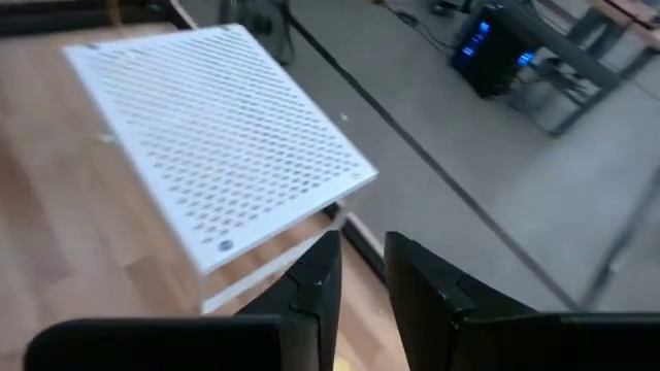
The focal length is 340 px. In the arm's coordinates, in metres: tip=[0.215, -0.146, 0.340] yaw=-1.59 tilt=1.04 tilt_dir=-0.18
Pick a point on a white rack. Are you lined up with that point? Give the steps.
White rack: pixel (218, 145)
Going straight down, the gripper lands at: (280, 364)
Offset right in the picture ≈ -0.092 m
Offset up in the picture ≈ 0.207 m
Picture right, in the arm's axes = (cos(yaw), sin(yaw)) = (cos(-1.59), sin(-1.59)) = (-0.019, -1.000)
Picture up, in the arm's axes = (-sin(yaw), cos(yaw)) = (1.000, -0.019)
Move = offset right * picture right + offset up * picture up = -0.092 * (-0.019, -1.000) + 0.207 * (1.000, -0.019) = (0.209, 0.088) m
Target = tip + move = (0.215, -0.146) + (0.209, 0.088) = (0.424, -0.058) m
Length of the move = sqrt(0.209^2 + 0.088^2) = 0.227 m
Lined up (within 0.02 m)? 0.227 >= 0.02, so no
